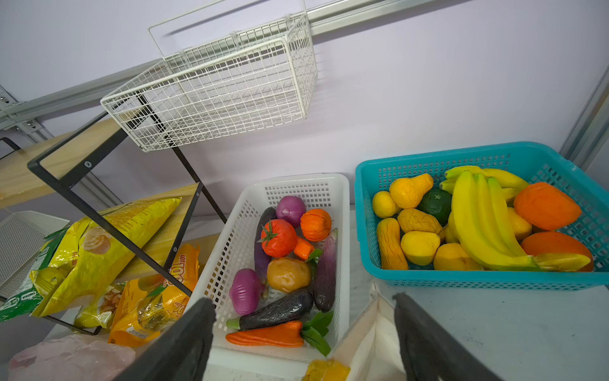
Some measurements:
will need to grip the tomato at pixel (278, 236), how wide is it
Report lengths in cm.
7.2cm or so.

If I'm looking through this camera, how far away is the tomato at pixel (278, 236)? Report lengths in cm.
Close to 42.5cm.

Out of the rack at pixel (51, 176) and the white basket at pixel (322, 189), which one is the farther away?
I think the white basket.

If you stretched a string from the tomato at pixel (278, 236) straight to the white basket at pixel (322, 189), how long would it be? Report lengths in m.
Looks like 0.155m.

